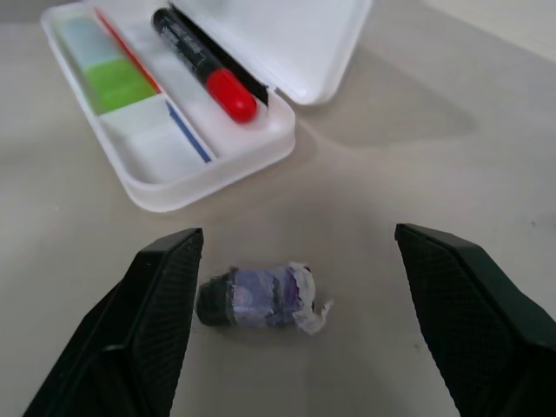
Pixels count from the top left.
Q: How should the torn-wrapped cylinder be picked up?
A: Close the jaws gently across its narrow width, avoiding the loose torn wrapping at one end.
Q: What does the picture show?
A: Two black gripper fingers reach toward a small cylinder with a torn purple wrapper, near an open white case holding a red-capped marker and other items.
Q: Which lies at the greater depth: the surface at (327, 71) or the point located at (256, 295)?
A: the surface at (327, 71)
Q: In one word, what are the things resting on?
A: Tabletop
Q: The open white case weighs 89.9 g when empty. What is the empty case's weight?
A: 89.9 g
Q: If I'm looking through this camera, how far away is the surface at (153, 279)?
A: ~6.9 cm
